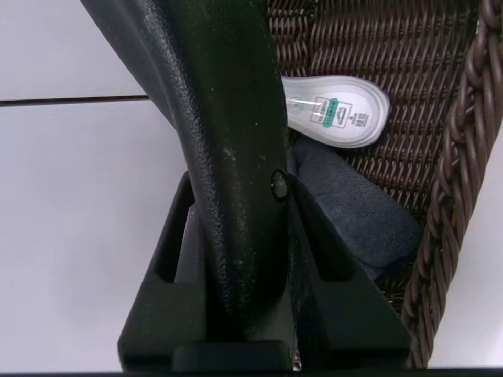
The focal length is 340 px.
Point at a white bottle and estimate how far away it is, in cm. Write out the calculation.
Location: (338, 106)
Endpoints: (336, 76), (336, 146)
Size in the image = 146 - 76 = 70 px
Physical size ≈ 4.8 cm
Distance = focal length · physical size / size in the image = 340 · 4.8 / 70 = 23.3 cm
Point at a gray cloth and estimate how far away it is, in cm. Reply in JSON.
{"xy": [378, 228], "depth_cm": 23.0}
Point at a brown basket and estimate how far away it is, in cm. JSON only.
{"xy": [434, 48], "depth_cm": 22.1}
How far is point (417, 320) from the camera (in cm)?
16.8
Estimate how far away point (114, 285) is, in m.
0.30
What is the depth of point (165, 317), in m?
0.07
